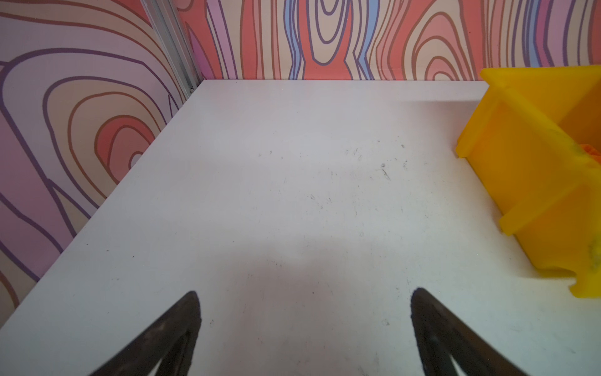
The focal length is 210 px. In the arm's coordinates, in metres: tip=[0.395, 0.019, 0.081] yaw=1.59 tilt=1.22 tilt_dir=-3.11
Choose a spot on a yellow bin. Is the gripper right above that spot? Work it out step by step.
Yellow bin: pixel (537, 114)
Spot straight below the gripper: (304, 336)
Error right in the picture ~ 0.173 m
Error up in the picture ~ 0.113 m
Picture right, in the arm's axes = (cos(yaw), sin(yaw)) = (cos(1.59), sin(1.59)) = (-0.019, 1.000)
Picture up, in the arm's axes = (-sin(yaw), cos(yaw)) = (-1.000, -0.019)
Move = error right * picture right + error up * picture up = 0.173 * (-0.019, 1.000) + 0.113 * (-1.000, -0.019) = (-0.116, 0.171) m
Target = tip + move = (0.395, 0.019) + (-0.116, 0.171) = (0.279, 0.190) m
Distance to move = sqrt((-0.116)**2 + 0.171**2) = 0.207 m
Lined up (within 0.02 m)? 0.207 >= 0.02, so no
